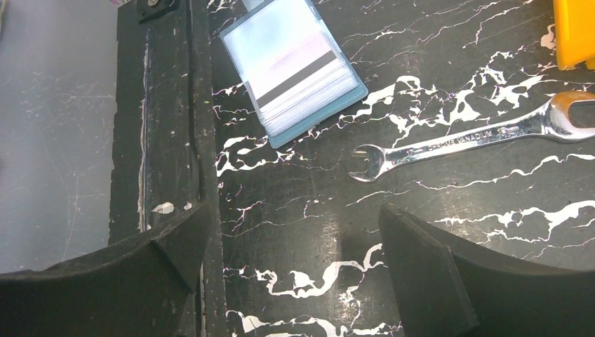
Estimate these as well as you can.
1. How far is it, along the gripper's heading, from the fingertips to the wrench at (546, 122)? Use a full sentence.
The gripper's remaining advance to be level with the wrench is 86 mm.
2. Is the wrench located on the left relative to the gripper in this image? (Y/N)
N
